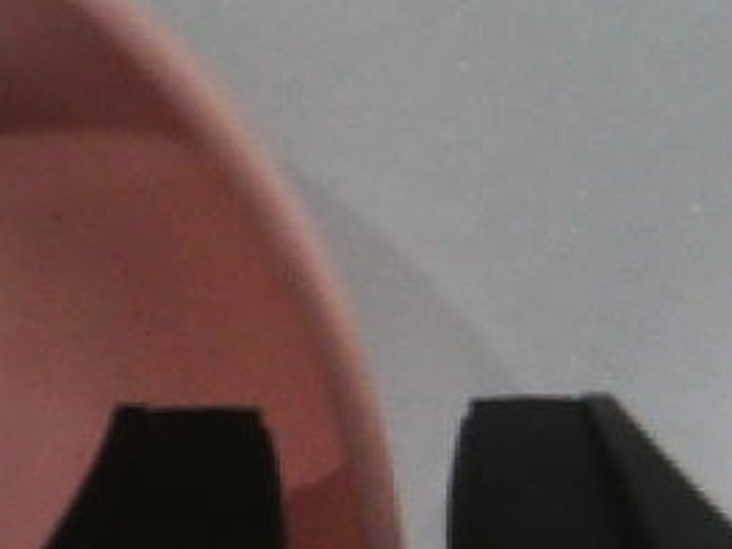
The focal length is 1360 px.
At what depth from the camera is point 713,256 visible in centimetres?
16.2

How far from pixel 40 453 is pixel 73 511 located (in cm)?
6.8

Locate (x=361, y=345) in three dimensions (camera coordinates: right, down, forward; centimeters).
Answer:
(-0.1, 0.8, 16.6)

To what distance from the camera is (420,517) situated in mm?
173

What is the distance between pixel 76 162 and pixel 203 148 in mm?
15

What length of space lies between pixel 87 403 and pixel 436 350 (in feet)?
0.14

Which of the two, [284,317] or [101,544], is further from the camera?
[284,317]

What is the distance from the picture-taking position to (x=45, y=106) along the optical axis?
0.16m

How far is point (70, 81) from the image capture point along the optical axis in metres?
0.15

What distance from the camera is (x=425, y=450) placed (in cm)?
17.2

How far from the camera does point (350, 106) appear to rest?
0.539 ft

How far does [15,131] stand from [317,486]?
53 millimetres

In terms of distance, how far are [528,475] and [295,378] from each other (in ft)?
0.21

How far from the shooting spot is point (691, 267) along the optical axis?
163mm

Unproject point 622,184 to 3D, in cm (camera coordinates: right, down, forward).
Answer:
(3.0, -1.1, 16.2)

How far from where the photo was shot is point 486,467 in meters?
0.10

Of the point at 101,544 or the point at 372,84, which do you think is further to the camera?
the point at 372,84

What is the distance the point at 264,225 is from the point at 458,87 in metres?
0.03

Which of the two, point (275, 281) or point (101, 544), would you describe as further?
point (275, 281)

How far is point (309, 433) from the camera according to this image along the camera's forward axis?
16.1 centimetres

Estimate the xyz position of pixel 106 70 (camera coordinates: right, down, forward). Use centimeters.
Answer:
(-3.0, -2.3, 15.5)
